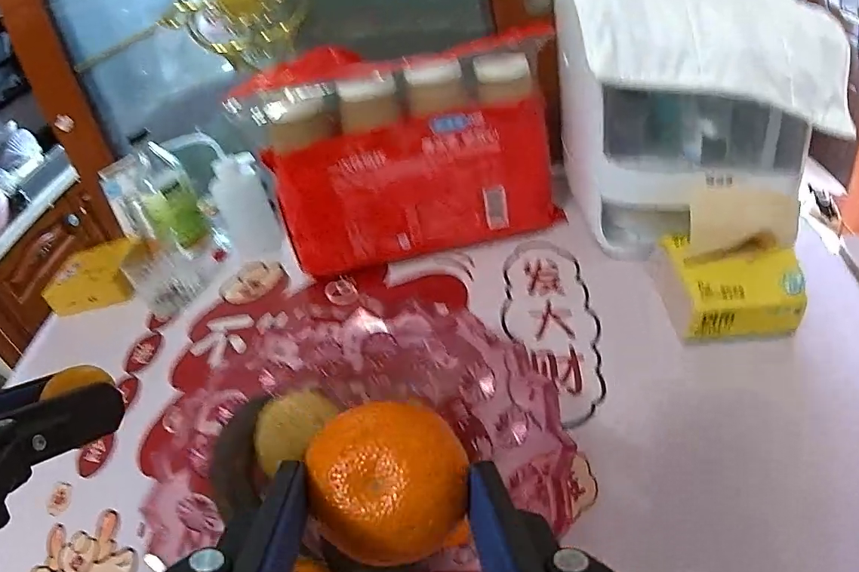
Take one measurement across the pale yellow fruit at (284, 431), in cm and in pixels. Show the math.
Actual size ≈ 6.3 cm
Edges: (258, 464), (316, 391)
Size in pixels = √((316 − 258)² + (464 − 391)²) = 93 px
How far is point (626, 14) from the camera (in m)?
0.24
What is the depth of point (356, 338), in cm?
35.6
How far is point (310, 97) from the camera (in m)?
0.38
